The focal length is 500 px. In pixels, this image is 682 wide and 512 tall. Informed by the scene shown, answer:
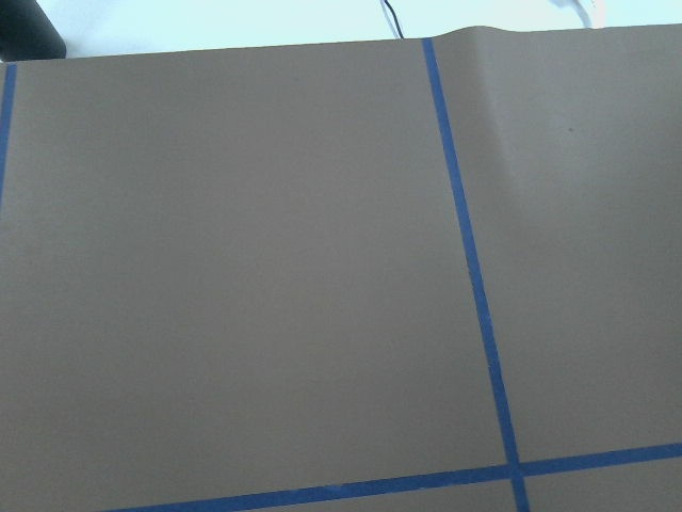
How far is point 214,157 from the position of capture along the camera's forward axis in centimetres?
44.1

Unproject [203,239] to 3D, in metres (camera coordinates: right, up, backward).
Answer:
(-0.116, 0.016, -0.416)

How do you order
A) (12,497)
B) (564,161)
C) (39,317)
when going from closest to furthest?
(12,497)
(39,317)
(564,161)

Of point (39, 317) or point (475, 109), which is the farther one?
point (475, 109)

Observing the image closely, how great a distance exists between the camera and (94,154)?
436 millimetres

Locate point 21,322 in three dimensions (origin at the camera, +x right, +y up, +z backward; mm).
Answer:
(-251, -50, -389)

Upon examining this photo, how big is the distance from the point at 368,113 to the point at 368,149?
0.125 ft

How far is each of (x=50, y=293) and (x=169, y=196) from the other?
12.2 cm

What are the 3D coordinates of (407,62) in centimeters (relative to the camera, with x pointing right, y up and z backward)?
(6.4, 19.1, -48.2)

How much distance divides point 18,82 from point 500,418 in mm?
515

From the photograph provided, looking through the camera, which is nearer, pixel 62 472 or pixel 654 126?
pixel 62 472

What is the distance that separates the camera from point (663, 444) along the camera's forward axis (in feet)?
1.245

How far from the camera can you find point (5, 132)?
44.0cm

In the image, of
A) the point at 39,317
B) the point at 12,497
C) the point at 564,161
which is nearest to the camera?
the point at 12,497

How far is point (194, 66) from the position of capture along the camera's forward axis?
1.543ft

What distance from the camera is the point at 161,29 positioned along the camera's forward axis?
0.592m

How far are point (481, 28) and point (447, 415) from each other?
37.6 cm

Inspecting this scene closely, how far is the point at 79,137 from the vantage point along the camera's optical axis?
1.447 feet

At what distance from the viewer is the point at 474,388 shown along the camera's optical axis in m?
0.387

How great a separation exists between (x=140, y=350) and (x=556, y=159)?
39.6 centimetres

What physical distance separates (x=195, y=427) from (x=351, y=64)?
0.352 m

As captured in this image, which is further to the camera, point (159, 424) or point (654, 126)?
point (654, 126)

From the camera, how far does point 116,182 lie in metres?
0.429
